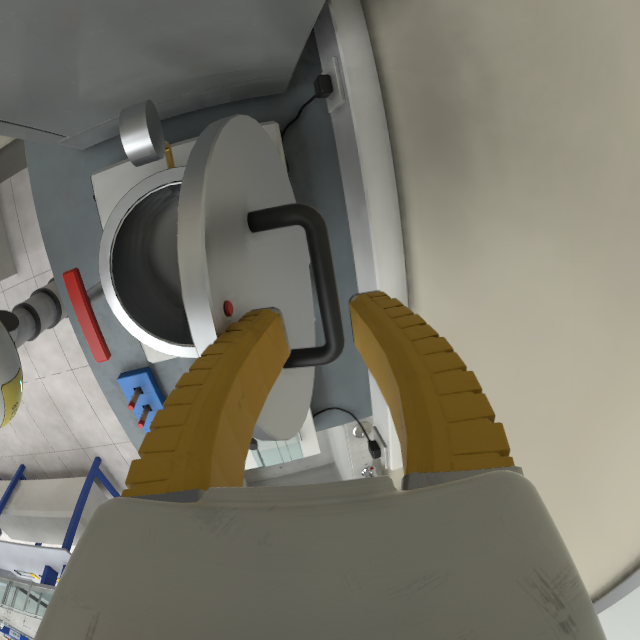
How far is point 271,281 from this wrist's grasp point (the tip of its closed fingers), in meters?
0.07

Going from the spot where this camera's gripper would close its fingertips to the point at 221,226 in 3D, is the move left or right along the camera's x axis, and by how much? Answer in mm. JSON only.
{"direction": "left", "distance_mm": 48}

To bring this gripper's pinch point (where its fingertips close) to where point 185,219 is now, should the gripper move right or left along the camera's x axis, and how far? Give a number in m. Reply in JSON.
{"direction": "left", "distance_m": 0.060}

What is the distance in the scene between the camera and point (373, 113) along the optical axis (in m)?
0.42

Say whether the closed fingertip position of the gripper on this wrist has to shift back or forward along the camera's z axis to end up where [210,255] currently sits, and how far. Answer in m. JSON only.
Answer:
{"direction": "back", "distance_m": 0.032}

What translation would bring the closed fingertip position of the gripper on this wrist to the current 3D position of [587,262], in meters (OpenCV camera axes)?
(0.210, -0.049, 0.021)

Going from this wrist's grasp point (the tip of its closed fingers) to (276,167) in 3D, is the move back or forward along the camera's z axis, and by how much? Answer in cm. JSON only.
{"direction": "forward", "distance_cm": 10.3}

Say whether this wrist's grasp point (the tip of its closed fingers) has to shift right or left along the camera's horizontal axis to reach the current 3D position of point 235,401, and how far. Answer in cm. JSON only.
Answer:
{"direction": "left", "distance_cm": 2.8}

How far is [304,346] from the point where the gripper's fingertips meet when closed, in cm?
14.4

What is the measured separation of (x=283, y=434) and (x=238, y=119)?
214 millimetres

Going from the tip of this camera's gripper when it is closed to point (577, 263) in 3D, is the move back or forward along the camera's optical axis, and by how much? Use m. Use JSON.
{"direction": "forward", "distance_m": 0.031}

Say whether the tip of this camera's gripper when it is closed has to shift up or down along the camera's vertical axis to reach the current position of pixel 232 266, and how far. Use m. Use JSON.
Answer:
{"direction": "up", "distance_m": 0.031}

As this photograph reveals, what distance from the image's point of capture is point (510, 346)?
1.027 feet

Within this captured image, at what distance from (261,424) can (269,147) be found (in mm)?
224

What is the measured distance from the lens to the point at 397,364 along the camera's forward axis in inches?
3.98

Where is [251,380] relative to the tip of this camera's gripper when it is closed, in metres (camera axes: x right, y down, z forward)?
(-0.026, 0.020, -0.044)

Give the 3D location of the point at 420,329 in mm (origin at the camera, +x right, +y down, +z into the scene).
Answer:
(37, 3, 114)

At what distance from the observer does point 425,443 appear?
6.7cm

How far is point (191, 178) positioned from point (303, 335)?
199 mm

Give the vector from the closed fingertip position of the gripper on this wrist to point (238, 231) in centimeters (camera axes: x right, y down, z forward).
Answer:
(-4.5, -5.3, 0.4)
